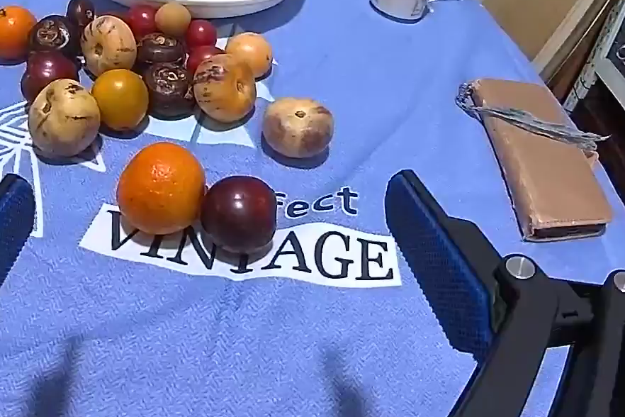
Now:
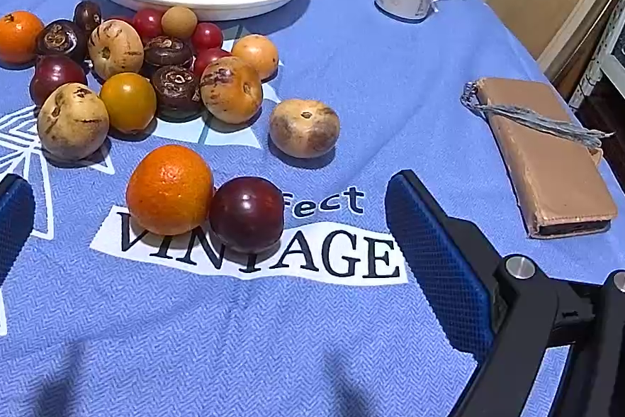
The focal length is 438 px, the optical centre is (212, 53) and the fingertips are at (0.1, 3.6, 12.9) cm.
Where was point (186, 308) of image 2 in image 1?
[176, 309]
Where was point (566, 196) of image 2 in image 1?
[561, 198]
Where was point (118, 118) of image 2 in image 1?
[110, 115]
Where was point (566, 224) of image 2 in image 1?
[561, 227]
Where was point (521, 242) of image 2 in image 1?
[517, 244]
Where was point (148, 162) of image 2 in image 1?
[139, 160]
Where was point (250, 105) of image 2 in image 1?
[243, 103]
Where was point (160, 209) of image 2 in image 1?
[151, 208]
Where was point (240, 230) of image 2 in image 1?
[232, 230]
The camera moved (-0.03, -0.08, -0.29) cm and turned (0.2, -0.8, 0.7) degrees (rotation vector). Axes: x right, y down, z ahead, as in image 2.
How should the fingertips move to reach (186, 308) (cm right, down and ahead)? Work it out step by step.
In image 1: (176, 309)
Lens distortion: too large to triangulate
Estimated depth ≈ 17.8 cm
Right of the camera ≈ -1.2 cm
Down from the camera ≈ 11.8 cm
From the fingertips = (right, down, depth) - fingertips = (-1.2, 11.8, 17.8) - (0.1, 3.6, 12.9) = (-1.3, 8.2, 4.9) cm
Between the fingers? no
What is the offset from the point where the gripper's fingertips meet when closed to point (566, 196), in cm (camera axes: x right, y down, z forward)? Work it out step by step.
In image 1: (561, 198)
Lens distortion: too large to triangulate
Estimated depth ≈ 21.4 cm
Right of the camera ≈ 24.2 cm
Down from the camera ≈ 9.7 cm
From the fingertips = (right, down, depth) - fingertips = (24.2, 9.7, 21.4) - (0.1, 3.6, 12.9) = (24.1, 6.1, 8.5) cm
Between the fingers? no
